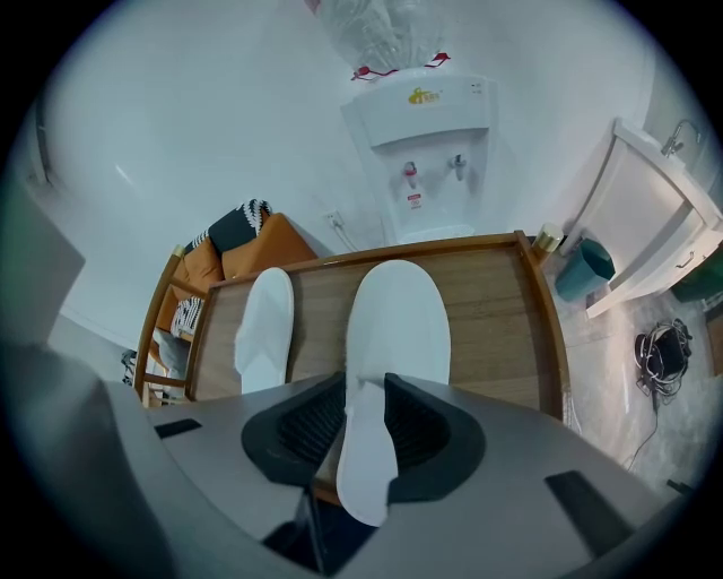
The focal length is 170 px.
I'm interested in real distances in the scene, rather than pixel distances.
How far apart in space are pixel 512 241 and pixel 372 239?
0.79 m

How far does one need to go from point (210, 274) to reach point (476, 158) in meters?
1.38

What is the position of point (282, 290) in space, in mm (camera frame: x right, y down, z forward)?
(-123, -1, 244)

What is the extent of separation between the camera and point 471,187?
1.136 feet

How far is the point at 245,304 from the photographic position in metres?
0.29

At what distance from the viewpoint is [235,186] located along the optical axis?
632mm

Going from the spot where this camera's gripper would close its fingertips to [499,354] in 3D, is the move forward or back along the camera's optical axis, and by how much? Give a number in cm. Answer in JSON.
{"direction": "forward", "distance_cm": 2.6}

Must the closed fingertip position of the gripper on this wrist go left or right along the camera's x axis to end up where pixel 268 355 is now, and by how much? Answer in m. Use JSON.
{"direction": "left", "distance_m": 0.127}

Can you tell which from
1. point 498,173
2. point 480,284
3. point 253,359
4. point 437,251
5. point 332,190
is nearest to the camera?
point 480,284

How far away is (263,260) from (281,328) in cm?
58.7

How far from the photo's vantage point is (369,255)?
0.716 ft

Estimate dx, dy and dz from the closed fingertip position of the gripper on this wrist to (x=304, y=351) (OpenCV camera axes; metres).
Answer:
(-0.071, 0.026, 0.103)

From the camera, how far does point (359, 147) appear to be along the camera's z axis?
0.926ft

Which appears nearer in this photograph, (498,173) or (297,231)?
(498,173)

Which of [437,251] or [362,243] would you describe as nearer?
[437,251]

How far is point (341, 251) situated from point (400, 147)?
777mm

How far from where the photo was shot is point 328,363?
0.19 metres

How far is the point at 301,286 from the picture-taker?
255 mm

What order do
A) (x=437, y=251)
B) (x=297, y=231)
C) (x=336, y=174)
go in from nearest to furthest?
(x=437, y=251) → (x=336, y=174) → (x=297, y=231)

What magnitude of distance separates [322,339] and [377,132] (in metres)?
0.37

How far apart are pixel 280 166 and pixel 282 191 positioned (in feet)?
0.41

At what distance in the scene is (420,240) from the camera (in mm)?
496

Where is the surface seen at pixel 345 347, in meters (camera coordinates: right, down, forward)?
(-0.022, 0.066, 0.193)

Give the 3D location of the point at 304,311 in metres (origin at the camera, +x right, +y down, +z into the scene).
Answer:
(-0.085, 0.030, 0.235)

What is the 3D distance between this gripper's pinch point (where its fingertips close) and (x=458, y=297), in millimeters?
132

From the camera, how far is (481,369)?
0.441 ft

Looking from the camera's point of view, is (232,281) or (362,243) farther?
(362,243)
